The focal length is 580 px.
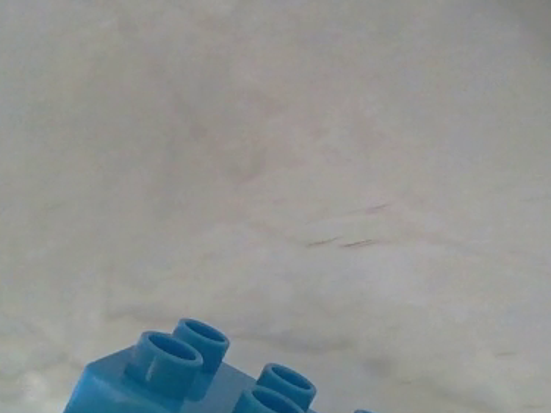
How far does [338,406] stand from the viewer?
14.9 cm

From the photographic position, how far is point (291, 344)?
152 millimetres

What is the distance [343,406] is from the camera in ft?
0.49

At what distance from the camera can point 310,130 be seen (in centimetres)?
15.9

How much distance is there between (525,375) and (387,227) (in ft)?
0.17

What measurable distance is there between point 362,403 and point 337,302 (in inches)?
1.08

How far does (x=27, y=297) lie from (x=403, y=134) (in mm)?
112

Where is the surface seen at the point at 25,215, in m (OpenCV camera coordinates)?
(-0.070, 0.003, 0.161)

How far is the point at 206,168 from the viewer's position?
6.27 inches

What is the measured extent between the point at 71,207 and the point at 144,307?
0.114 ft

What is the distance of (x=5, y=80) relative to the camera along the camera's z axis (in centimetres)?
16.6

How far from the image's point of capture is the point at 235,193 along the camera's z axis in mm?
158

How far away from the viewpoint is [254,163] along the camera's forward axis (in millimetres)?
159

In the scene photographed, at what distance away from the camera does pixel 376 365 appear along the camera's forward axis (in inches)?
5.89

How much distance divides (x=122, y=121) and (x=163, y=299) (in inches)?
2.00

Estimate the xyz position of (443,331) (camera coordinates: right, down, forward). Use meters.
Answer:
(0.044, 0.033, 0.150)

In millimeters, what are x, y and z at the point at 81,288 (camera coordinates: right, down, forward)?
(-53, 23, 157)

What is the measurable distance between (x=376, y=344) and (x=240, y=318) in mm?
37
